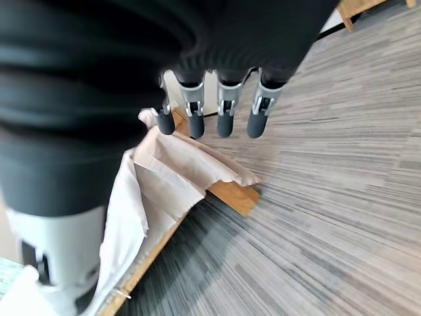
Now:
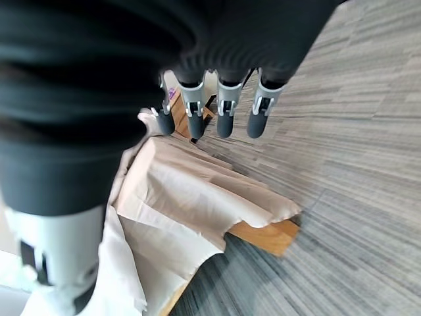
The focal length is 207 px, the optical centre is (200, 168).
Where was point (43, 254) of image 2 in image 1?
on the gripper
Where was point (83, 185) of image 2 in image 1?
on the gripper
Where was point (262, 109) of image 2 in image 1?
on the gripper
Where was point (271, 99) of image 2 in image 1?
on the gripper
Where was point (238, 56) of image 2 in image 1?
on the gripper
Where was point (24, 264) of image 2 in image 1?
on the gripper
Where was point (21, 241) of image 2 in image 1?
on the gripper
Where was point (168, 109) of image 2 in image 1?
on the gripper
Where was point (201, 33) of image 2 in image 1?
on the gripper
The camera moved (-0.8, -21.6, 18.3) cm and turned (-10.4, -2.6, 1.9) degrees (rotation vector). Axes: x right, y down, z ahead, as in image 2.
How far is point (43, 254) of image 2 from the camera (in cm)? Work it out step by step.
In image 1: it moves with the camera, so can't triangulate
Estimated depth ≈ 6.6 cm
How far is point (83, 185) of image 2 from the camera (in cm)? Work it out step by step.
In image 1: it moves with the camera, so can't triangulate
Estimated depth ≈ 6.3 cm
